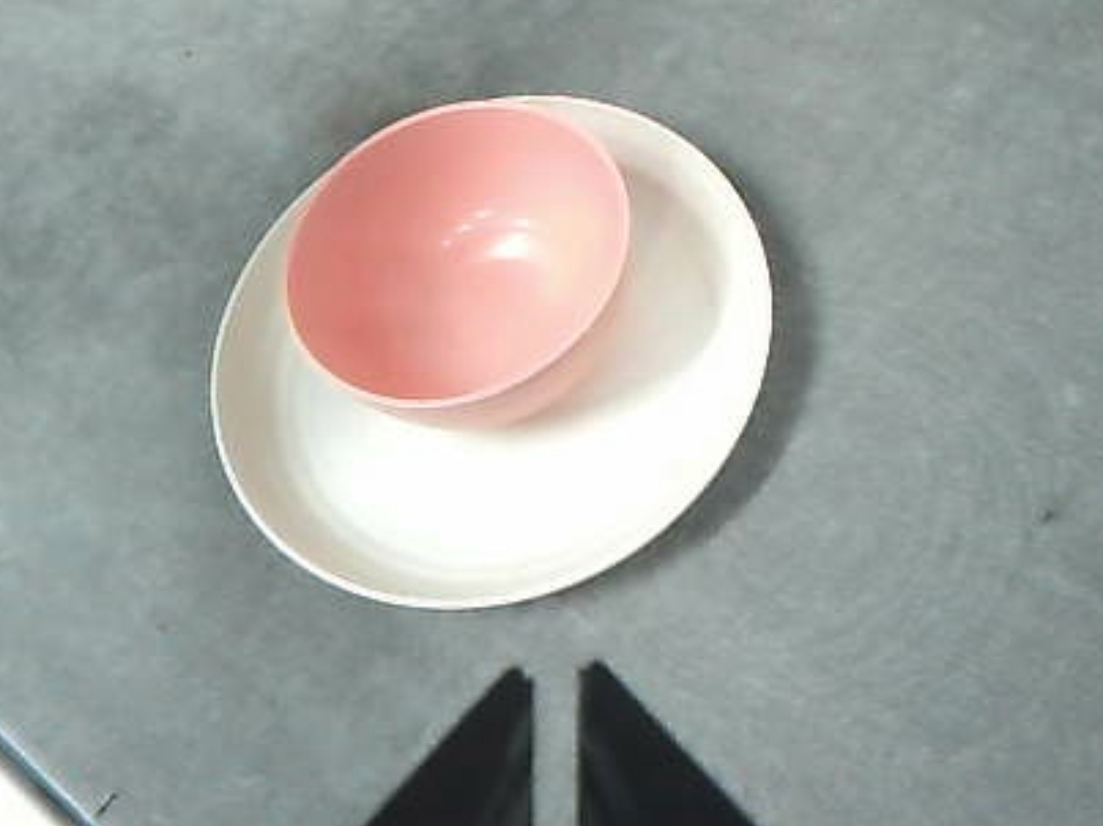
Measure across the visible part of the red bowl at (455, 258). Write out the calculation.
Real size: about 11.6 cm
Edges: (335, 375), (579, 131)
Size in pixels = sqrt((579 - 335)^2 + (375 - 131)^2) = 345 px
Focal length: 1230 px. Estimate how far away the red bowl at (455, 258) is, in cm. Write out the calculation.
Distance = focal length * real size / size in pixels = 1230 * 11.6 / 345 = 41.4 cm
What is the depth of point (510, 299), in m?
0.443
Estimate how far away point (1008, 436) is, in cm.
39.1
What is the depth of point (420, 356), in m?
0.441
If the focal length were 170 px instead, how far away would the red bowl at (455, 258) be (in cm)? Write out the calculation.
Distance = focal length * real size / size in pixels = 170 * 11.6 / 345 = 5.7 cm
